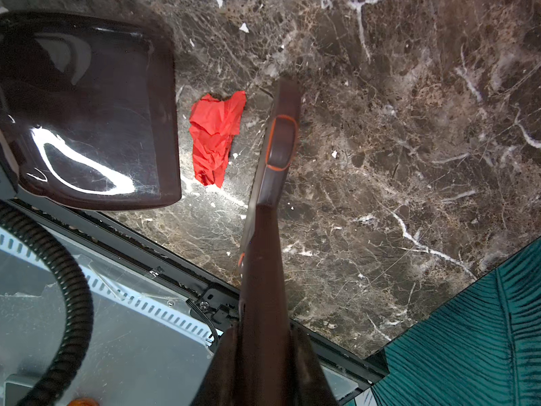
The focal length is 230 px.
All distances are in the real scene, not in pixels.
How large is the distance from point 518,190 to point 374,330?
279 millimetres

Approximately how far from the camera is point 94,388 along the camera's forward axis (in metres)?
0.42

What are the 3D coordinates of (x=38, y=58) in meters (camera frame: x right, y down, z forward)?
(-0.194, -0.114, 0.188)

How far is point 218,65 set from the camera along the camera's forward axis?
0.741ft

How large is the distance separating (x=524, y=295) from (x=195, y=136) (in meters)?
0.54

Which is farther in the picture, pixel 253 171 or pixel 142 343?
pixel 142 343

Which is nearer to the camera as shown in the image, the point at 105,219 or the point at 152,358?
the point at 105,219

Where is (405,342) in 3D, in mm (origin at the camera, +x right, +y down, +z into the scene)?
(273, 265, 464)

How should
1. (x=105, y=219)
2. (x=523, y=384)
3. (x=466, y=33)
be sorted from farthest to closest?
(x=523, y=384), (x=105, y=219), (x=466, y=33)

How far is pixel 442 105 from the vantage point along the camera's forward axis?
255mm

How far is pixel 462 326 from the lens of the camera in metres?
0.41

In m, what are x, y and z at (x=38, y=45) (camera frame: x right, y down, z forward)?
(-0.191, -0.121, 0.185)

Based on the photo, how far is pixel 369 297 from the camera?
368mm

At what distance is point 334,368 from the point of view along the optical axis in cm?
44.0

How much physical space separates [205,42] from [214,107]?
0.176 feet

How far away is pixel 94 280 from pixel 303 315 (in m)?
0.33

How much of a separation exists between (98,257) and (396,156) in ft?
1.33

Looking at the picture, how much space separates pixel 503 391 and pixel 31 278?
0.70 meters

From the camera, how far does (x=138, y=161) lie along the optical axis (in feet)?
0.81

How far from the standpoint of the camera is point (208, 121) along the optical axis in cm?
23.7

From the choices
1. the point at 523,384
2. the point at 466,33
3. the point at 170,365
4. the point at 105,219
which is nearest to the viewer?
the point at 466,33

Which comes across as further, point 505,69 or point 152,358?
point 152,358

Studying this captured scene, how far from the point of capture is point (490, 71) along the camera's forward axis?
245 millimetres
